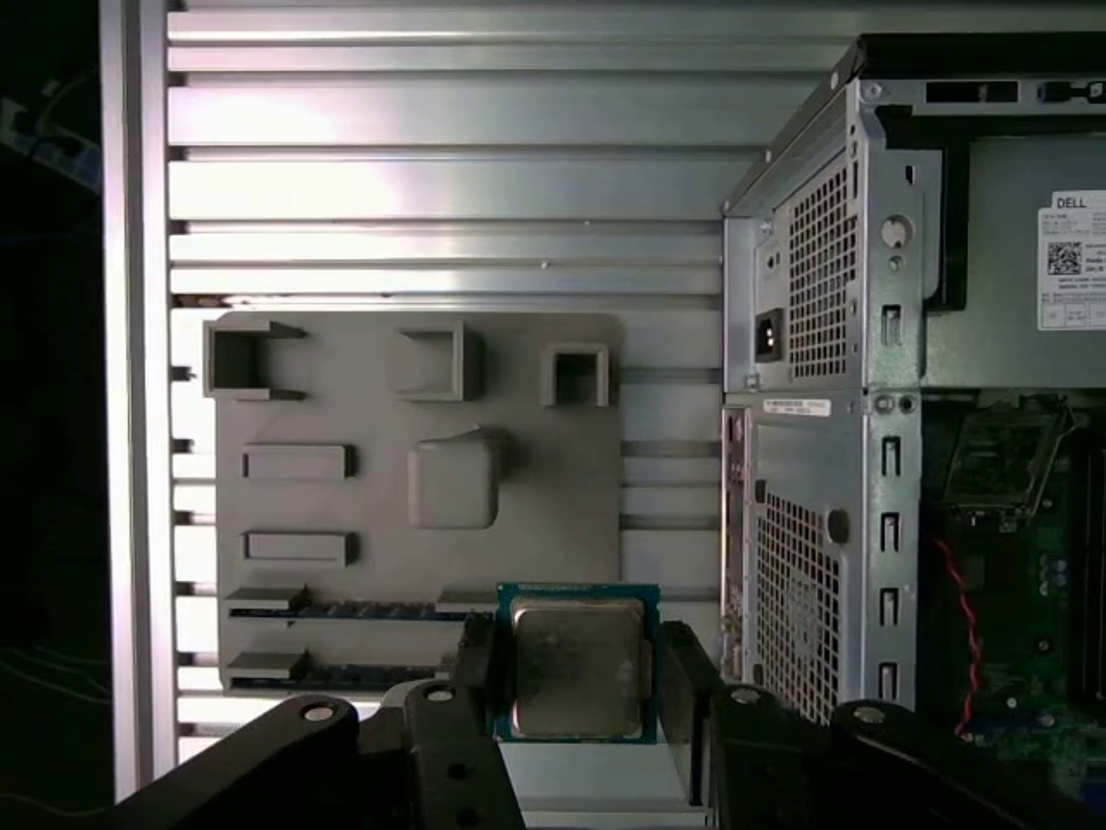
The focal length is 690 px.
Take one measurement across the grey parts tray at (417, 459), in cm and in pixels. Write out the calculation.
Real span ≈ 21.7 cm
Edge pixels: (216, 493), (619, 487)
Span in pixels = √((619 − 216)² + (493 − 487)²) = 403 px
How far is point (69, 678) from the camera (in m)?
1.236
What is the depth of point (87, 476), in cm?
120.6
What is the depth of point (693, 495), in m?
0.371
